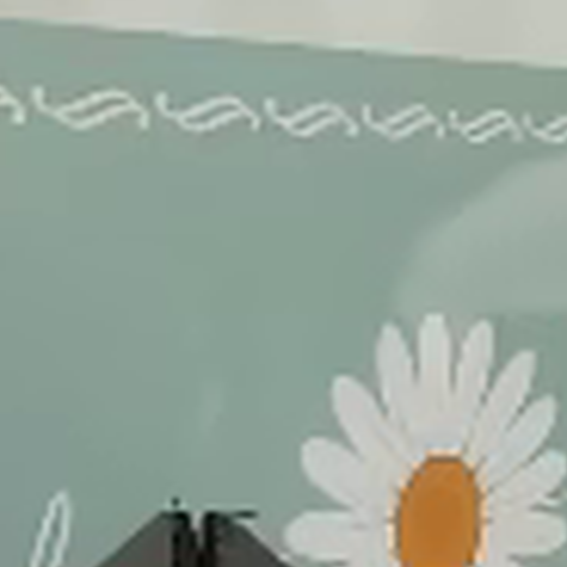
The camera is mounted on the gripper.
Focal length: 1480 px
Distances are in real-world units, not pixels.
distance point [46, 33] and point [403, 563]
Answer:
Around 17.7 centimeters
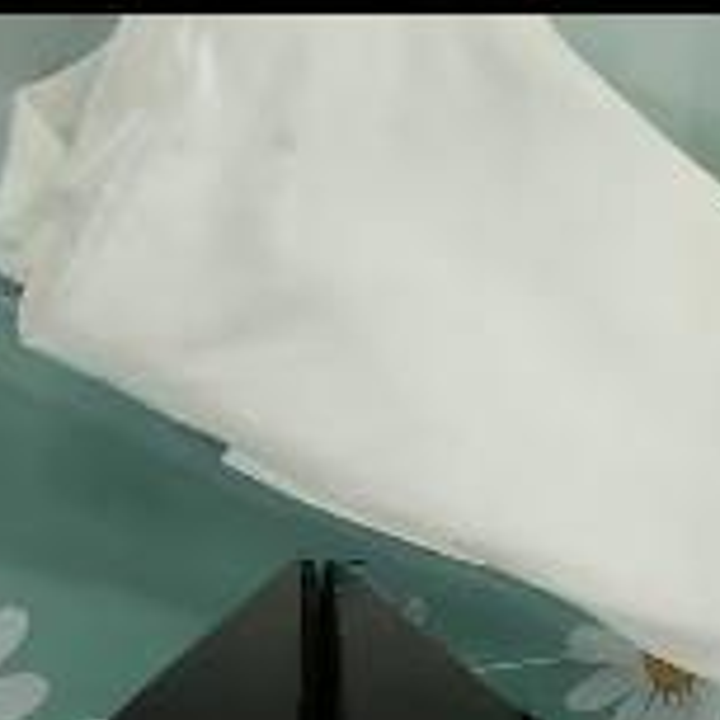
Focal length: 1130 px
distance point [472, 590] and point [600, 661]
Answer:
Around 6.8 centimeters
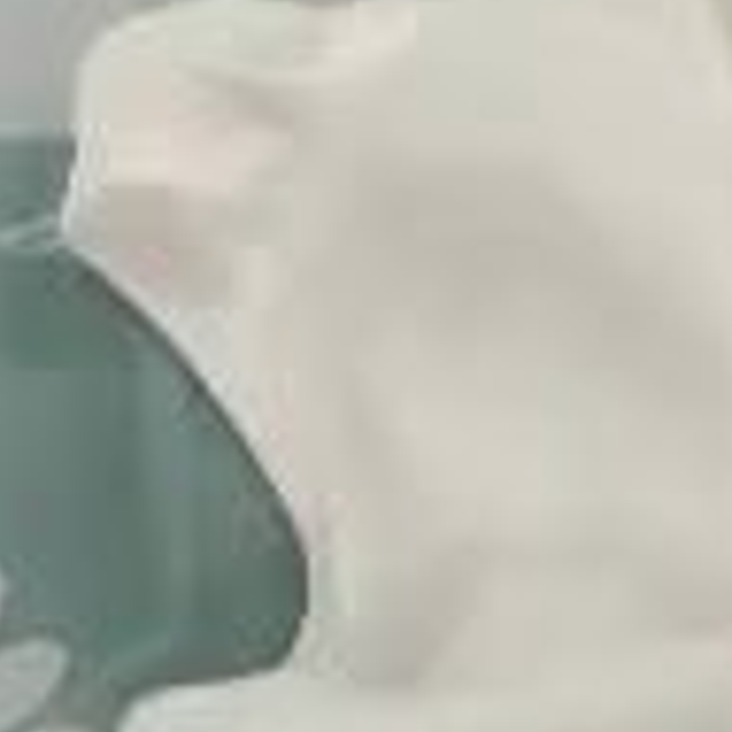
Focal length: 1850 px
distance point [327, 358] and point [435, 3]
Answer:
Around 8.2 centimeters
